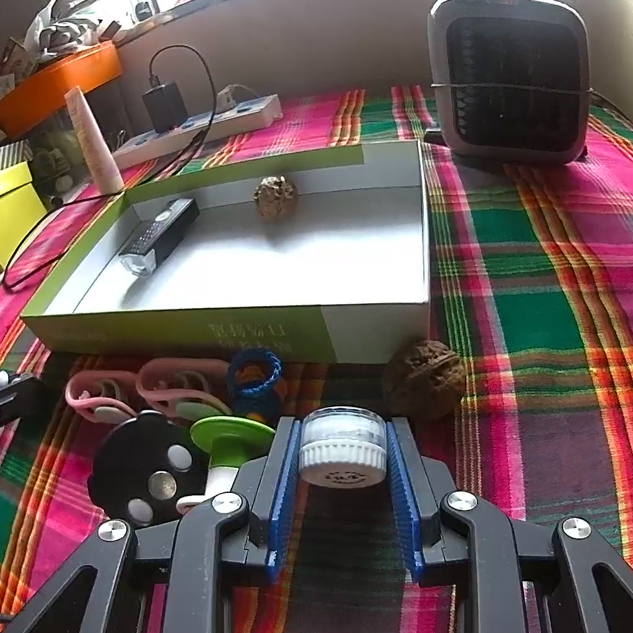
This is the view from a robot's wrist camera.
Input: If the arm adds an item to the right end of the row formed by the brown wrinkled walnut @ (426, 375) and the white power strip @ (260, 113), which one does it go next to, the brown wrinkled walnut @ (426, 375) or the white power strip @ (260, 113)?
Output: the brown wrinkled walnut
Input: If you moved straight from the lens to each object at the same pace, which trip, to the white power strip @ (260, 113) or the brown wrinkled walnut @ (426, 375), would be slower?
Output: the white power strip
Input: If you widened the canvas to add room next to the white power strip @ (260, 113) on the side away from the brown wrinkled walnut @ (426, 375), which edge would you extend, right or left?
Output: left
